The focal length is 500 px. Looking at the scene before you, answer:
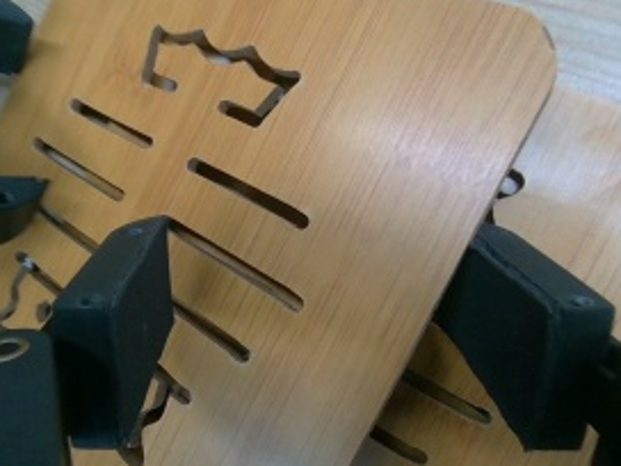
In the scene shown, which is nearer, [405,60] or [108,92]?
[405,60]

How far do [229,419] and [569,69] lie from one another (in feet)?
0.35

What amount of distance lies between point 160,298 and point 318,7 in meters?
0.06

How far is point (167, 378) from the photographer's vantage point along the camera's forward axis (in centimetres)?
9.6

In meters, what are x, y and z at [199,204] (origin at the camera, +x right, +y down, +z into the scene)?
(-0.022, -0.006, 0.098)

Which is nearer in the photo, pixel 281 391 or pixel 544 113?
pixel 281 391

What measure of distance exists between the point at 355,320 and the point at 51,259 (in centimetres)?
8.1

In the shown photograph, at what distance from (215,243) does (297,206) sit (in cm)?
1.8

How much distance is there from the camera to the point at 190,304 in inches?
3.78

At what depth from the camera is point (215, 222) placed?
9.7 cm

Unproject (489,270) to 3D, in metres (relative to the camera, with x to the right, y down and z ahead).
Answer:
(0.028, 0.006, 0.080)

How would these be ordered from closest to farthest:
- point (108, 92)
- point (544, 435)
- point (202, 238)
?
point (544, 435)
point (202, 238)
point (108, 92)

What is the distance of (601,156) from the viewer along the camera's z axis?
0.357 feet

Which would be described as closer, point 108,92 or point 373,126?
point 373,126

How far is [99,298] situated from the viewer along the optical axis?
6.4 cm

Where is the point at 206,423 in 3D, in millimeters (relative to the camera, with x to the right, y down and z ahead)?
(-20, 36, 92)

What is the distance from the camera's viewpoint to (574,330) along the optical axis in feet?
0.22

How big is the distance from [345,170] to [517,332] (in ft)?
0.12

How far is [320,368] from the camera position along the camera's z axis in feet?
0.29

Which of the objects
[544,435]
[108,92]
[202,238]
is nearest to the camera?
[544,435]

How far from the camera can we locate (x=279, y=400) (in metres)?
0.09

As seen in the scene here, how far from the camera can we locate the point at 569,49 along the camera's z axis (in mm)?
119

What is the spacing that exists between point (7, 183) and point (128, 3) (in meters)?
0.06
